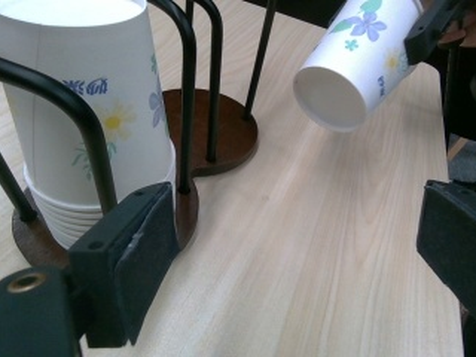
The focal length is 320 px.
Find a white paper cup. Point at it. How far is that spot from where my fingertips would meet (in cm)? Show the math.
Where the fingertips would meet: pixel (294, 200), depth ~ 11.4 cm
White paper cup: pixel (354, 69), depth ~ 18.5 cm
Forward = object depth - fingertip depth = 18.5 - 11.4 = 7.1 cm
Right of the fingertips ~ 4.1 cm
Down from the fingertips ~ -7.0 cm
Distance = sqrt(forward**2 + right**2 + down**2) = sqrt(7.1**2 + 4.1**2 + (-7.0)**2) = 10.8 cm
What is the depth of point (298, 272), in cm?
20.9
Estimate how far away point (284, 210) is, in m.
0.24
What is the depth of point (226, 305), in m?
0.19
